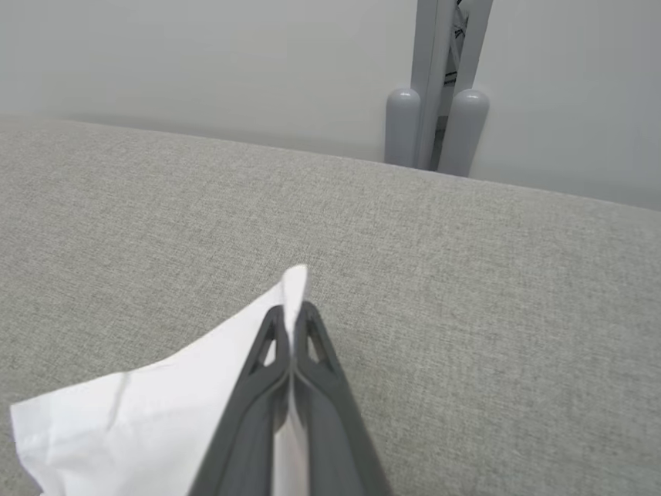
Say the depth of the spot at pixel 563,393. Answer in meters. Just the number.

0.150

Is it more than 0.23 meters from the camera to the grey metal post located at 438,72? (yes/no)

yes

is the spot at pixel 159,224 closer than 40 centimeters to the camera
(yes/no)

yes

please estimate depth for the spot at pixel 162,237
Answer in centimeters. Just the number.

20.1

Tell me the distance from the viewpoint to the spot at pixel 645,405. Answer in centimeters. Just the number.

14.7

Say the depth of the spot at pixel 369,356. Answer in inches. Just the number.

6.2

